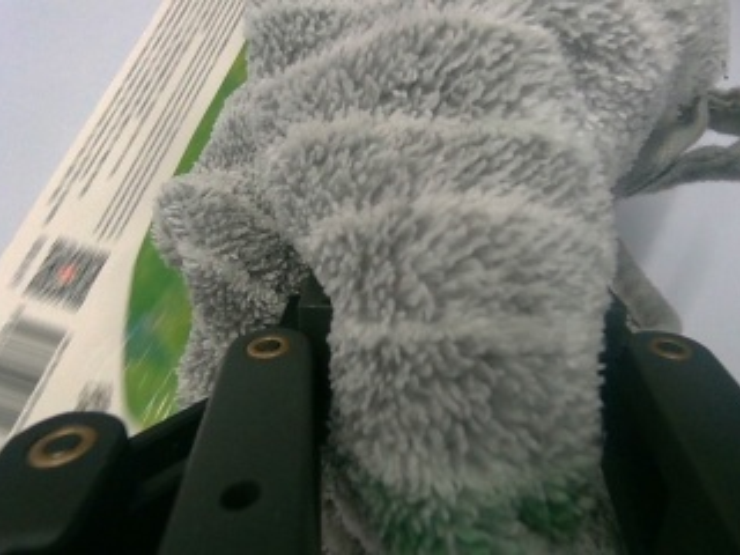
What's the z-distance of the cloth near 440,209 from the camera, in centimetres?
Approximately 7.0 cm.

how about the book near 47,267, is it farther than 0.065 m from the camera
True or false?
True

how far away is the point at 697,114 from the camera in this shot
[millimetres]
It's about 90 mm away.

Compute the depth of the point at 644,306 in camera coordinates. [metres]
Roughly 0.108 m from the viewpoint.

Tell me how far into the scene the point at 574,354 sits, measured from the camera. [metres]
About 0.066 m from the camera.

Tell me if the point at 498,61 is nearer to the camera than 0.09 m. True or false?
True

